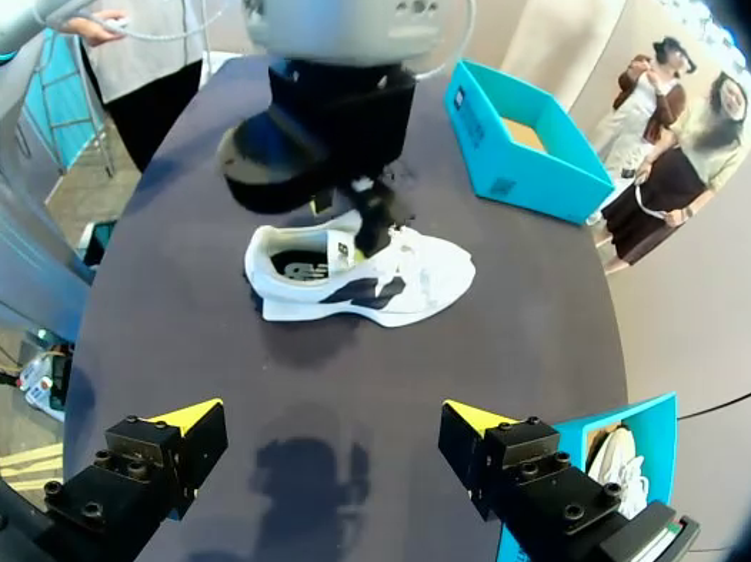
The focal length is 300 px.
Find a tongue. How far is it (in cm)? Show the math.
Position in the image: (340, 244)
Opposite edges: (341, 231), (341, 273)
Size in pixels = 273 - 231 = 42 px
Real size ≈ 4.4 cm
Distance from the camera = focal length · real size / size in pixels = 300 · 4.4 / 42 = 31.4 cm
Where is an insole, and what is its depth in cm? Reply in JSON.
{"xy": [300, 266], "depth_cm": 36.2}
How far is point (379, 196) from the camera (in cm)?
18.8
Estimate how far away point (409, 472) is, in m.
0.310
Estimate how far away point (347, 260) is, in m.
0.313
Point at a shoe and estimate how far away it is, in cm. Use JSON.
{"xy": [350, 284], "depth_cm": 31.6}
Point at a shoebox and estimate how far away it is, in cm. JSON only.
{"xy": [528, 156], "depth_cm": 37.8}
